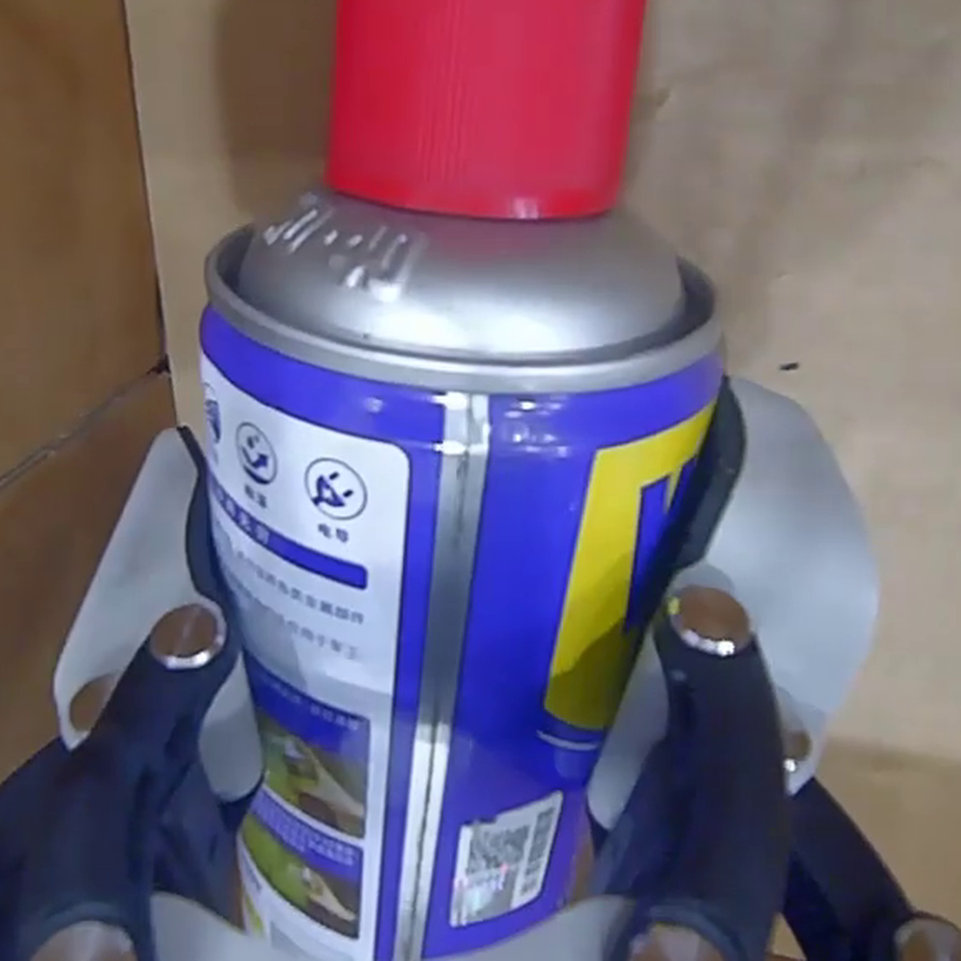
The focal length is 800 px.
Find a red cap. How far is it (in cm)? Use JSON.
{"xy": [482, 67], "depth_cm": 7.8}
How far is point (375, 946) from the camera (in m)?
0.114
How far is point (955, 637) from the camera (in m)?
0.144
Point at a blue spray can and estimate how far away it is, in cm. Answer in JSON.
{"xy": [455, 587], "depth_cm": 8.5}
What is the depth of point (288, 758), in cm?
10.4
